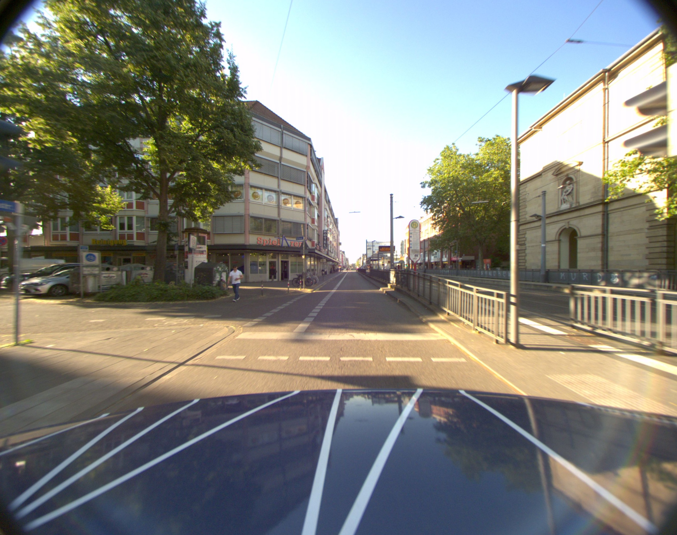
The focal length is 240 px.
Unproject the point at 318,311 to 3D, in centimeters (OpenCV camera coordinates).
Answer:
(-78, 152, 877)

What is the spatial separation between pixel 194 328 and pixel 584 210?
91.0ft

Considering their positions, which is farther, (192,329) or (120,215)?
(120,215)

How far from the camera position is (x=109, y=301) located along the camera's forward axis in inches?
404

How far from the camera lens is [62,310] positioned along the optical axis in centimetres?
899

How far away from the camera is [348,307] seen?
954 centimetres

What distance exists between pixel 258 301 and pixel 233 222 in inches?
549

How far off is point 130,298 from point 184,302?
2.20m

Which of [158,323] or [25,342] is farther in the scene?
[158,323]

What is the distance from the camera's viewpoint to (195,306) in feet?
33.2

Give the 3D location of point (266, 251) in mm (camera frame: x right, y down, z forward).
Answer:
(-7135, -1802, 23124)

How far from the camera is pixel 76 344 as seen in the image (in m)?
5.18

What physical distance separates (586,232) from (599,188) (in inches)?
132

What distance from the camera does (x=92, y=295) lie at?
36.5 ft

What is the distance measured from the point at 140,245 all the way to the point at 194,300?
17.9 m

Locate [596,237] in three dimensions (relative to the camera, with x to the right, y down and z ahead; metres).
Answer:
(19.80, -2.55, 18.36)

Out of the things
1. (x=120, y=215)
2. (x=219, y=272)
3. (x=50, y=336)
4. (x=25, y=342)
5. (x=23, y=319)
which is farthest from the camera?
(x=120, y=215)

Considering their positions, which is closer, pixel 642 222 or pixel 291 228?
pixel 642 222

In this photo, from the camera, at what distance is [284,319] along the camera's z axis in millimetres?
7472

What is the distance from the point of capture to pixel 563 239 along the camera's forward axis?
71.2ft

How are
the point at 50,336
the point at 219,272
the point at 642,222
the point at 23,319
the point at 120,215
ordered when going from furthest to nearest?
the point at 120,215 > the point at 642,222 > the point at 219,272 > the point at 23,319 > the point at 50,336

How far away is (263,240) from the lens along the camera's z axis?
2276cm

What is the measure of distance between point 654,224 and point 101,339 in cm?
2737
